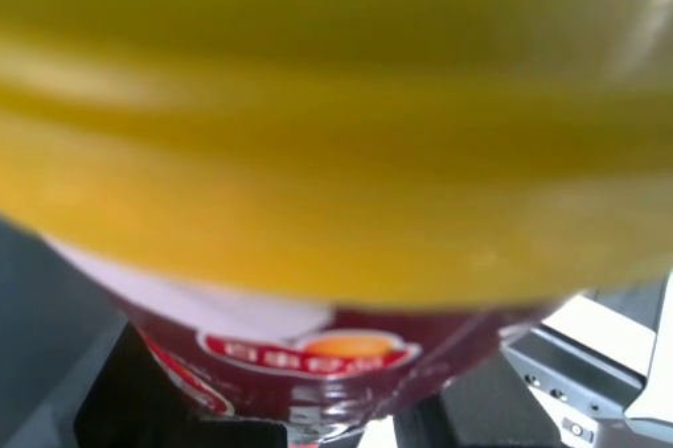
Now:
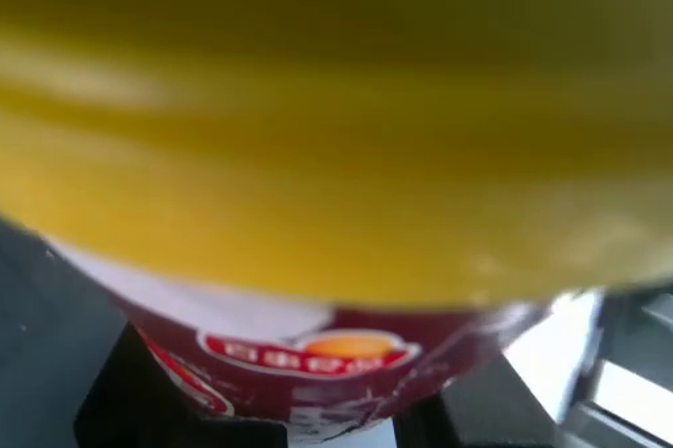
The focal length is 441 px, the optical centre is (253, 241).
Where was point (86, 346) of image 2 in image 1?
[0, 241]
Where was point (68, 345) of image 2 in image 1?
out of view
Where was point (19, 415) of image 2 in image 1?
out of view
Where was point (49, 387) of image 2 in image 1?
out of view
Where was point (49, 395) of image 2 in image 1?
out of view
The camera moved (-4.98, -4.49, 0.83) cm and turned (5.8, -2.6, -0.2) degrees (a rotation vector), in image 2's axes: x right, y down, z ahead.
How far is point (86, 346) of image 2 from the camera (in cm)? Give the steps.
Match in image 1: (0, 241)
Lens distortion: small
Corrected for the turn = (0, 241) rotated by (-5.8, 2.6, 0.2) degrees = (25, 284)
Shift in y = 284 - 346 = -62 px
Pixels from centre = 284 - 241 = 43 px
Depth = (focal length * move down - pixels from centre * move ahead) / shift = (441 * (-4.49) - 43 * 0.83) / (-62) = (-1980.09 - 35.69) / (-62) = -2015.78 / (-62) = 32.5 cm
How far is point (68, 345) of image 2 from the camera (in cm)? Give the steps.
Match in image 1: out of view, so can't triangulate
Depth by eye: about 32.7 cm
